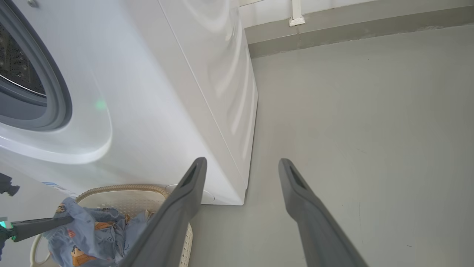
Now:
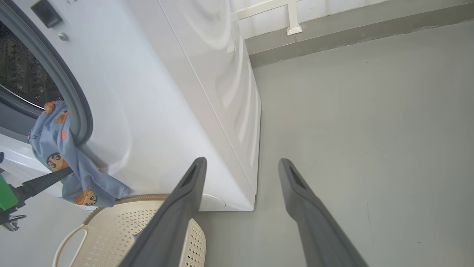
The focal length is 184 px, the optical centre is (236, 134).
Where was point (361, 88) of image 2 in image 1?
[361, 86]
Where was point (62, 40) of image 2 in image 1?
[31, 7]
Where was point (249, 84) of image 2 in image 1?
[246, 74]
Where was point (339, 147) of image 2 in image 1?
[334, 145]
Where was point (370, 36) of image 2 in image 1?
[374, 32]
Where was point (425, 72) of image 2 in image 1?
[427, 73]
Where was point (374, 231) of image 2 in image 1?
[365, 233]
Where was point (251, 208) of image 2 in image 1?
[241, 203]
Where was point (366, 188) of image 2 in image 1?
[359, 188]
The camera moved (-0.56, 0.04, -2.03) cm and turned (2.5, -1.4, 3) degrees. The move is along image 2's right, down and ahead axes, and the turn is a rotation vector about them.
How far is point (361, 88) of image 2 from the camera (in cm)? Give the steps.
In image 1: (361, 86)
Lens distortion: small
With the camera's turn undone = (361, 86) rotated by (-2.5, 1.4, -3) degrees = (364, 87)
Parallax in x = 364 − 361 = 3 px, too small to triangulate
Depth ≈ 58.6 cm
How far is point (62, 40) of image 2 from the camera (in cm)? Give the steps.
In image 1: (31, 7)
Lens distortion: too large to triangulate
Depth ≈ 17.9 cm
